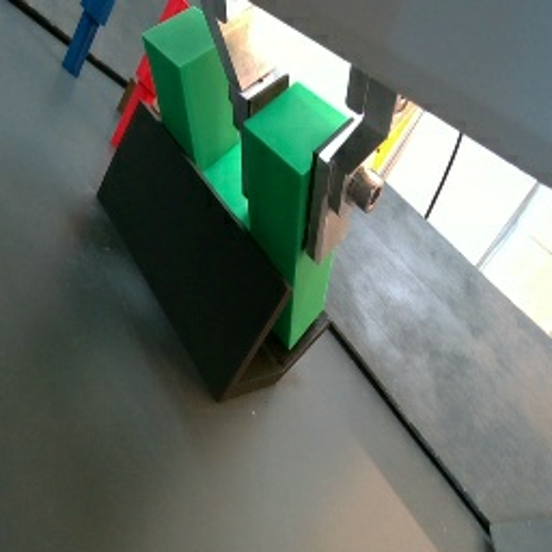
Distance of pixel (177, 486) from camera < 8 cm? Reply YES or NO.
NO
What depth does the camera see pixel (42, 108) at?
Pixel (42, 108) sits about 21.9 cm away.
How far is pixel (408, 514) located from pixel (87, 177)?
Looks like 24.5 cm.
